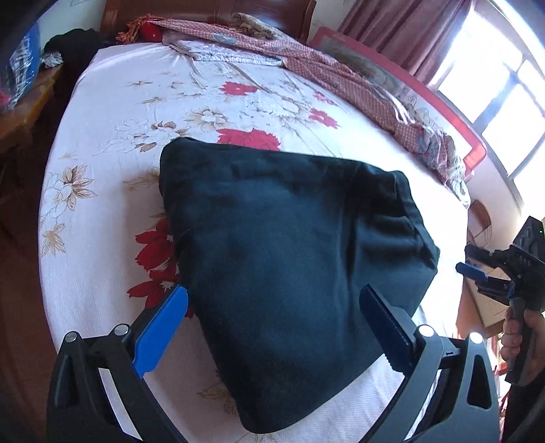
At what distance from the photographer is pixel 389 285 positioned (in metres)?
0.17

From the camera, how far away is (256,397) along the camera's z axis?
0.10m

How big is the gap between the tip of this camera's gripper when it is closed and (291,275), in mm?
23

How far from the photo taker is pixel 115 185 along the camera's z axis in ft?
0.57

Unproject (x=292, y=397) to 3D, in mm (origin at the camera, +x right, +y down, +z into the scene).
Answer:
(12, 107, 101)

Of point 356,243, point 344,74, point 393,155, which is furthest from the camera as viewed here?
point 344,74

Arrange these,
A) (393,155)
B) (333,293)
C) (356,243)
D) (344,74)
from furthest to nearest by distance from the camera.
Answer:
1. (344,74)
2. (393,155)
3. (356,243)
4. (333,293)

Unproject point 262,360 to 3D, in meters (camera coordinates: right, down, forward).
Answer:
(-0.006, 0.079, 0.108)

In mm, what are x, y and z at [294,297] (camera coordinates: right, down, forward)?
(15, 47, 140)

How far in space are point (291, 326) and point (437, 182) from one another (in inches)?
37.02

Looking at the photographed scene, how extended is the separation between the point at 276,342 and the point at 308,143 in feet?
1.11

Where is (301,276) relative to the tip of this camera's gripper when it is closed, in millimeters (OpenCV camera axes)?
(22, 1, 22)

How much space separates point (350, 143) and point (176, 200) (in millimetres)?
444

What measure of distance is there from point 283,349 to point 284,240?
0.08 meters

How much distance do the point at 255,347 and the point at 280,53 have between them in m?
1.07

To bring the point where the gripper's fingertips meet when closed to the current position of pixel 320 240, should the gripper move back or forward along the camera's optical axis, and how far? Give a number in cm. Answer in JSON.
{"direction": "forward", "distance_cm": 5.3}

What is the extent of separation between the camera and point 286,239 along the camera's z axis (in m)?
0.17

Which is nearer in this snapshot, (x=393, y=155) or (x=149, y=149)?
(x=149, y=149)

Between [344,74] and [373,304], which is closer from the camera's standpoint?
[373,304]

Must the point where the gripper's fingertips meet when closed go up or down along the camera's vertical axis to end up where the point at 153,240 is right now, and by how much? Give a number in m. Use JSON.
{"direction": "up", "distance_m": 0.025}

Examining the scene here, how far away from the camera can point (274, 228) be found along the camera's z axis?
166 mm

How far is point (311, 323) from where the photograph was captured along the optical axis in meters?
0.13

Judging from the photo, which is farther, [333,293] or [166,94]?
[166,94]

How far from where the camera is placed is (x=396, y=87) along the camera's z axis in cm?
108.4

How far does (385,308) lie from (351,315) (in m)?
0.07

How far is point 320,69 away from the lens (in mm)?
747

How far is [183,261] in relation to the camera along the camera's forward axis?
131 mm
